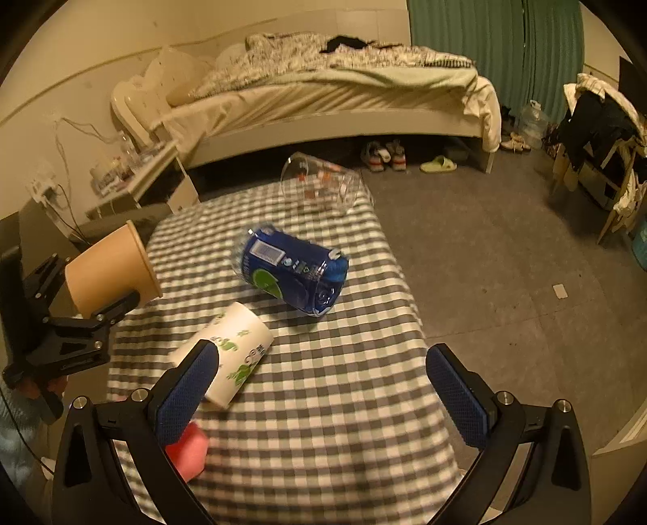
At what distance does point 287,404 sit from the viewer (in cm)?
20.0

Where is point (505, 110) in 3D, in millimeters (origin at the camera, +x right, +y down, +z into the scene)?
(2209, -1954, 1928)

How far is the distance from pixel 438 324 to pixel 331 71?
3.914 feet

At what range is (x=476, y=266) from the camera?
33.78 inches

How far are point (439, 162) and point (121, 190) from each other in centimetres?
164.9

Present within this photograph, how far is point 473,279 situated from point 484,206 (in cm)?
50.2

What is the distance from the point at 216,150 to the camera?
1.151 metres

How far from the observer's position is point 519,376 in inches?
22.36

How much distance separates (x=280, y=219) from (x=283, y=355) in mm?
203

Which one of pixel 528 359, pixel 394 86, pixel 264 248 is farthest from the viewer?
pixel 394 86

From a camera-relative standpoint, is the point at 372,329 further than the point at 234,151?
No

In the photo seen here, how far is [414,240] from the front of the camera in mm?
980

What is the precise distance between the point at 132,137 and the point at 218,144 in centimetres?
56.6

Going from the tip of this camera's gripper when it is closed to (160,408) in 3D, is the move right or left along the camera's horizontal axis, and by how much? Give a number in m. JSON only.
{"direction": "left", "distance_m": 0.053}

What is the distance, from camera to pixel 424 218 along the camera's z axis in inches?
41.41

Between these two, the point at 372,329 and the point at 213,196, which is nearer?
the point at 372,329

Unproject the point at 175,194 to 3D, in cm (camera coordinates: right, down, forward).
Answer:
(-76.2, -39.7, 107.6)

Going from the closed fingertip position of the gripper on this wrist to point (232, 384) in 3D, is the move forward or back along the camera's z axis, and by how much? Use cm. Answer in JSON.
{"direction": "forward", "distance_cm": 5.0}

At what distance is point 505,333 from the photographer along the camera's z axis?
0.671m

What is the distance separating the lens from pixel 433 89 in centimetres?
87.9

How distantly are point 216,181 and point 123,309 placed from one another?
1583 mm

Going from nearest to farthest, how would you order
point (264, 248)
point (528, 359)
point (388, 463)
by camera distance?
point (388, 463) < point (264, 248) < point (528, 359)

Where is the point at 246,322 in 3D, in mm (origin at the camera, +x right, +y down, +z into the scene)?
(-64, 43, 200)

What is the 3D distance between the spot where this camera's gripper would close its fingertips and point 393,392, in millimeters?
113

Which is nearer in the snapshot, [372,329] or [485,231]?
[372,329]

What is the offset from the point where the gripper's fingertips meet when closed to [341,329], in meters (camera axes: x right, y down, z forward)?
(0.016, 0.021, 0.110)

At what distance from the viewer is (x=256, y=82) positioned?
0.962m
